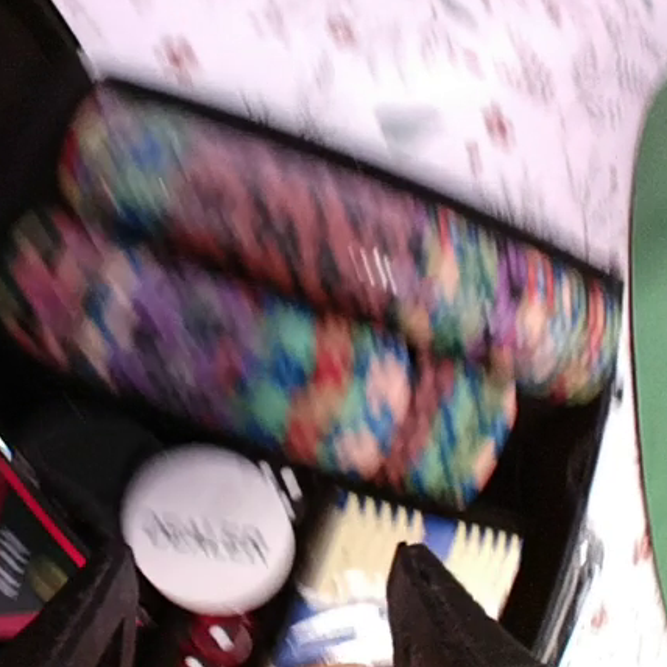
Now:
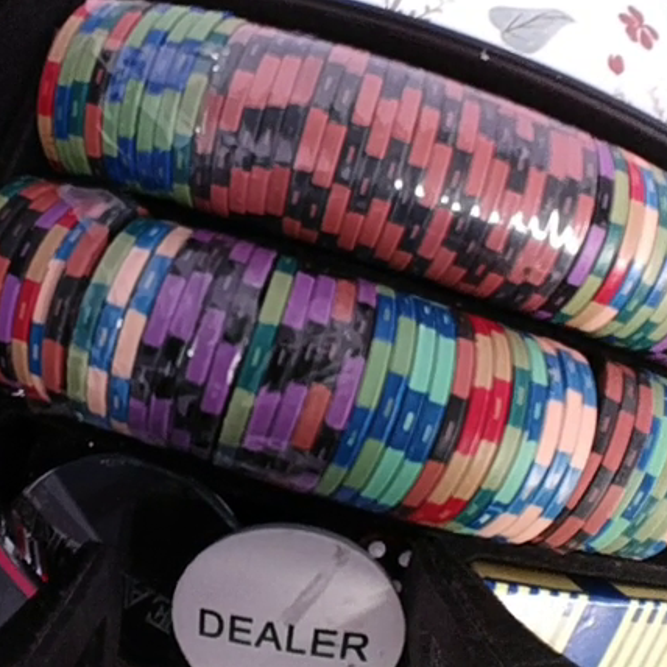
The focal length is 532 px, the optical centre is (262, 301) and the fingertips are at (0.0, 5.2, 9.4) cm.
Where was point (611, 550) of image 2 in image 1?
[434, 478]
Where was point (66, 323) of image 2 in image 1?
[78, 300]
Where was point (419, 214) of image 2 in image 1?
[298, 255]
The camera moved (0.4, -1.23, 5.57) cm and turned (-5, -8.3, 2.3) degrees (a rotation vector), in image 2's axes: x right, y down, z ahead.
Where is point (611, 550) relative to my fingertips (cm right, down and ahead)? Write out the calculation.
In image 1: (434, 478)
Lens distortion: too large to triangulate
Depth by eye ≈ 8.0 cm
Right of the camera ≈ 6.8 cm
Down from the camera ≈ 4.9 cm
Offset = (right, down, depth) - fingertips = (6.8, 4.9, 8.0) - (0.0, 5.2, 9.4) = (6.8, -0.3, -1.4) cm
Between the fingers? no
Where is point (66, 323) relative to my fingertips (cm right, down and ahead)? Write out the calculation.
In image 1: (78, 300)
Lens distortion: small
With the camera's turn undone = (78, 300) rotated by (5, 8.3, -2.3) degrees = (159, 260)
Shift in x = 159 - 66 = 93 px
Pixels from centre = 159 - 262 = -103 px
Depth = (focal length × move right - pixels from centre × move ahead) / shift = (532 × 0.4 - (-103) × 5.57) / 93 = (212.8 - (-573.71)) / 93 = 786.51 / 93 = 8.5 cm
Right of the camera ≈ -3.3 cm
Down from the camera ≈ 0.4 cm
Offset = (right, down, depth) - fingertips = (-3.3, 0.4, 8.5) - (0.0, 5.2, 9.4) = (-3.3, -4.8, -0.9) cm
Between the fingers? no
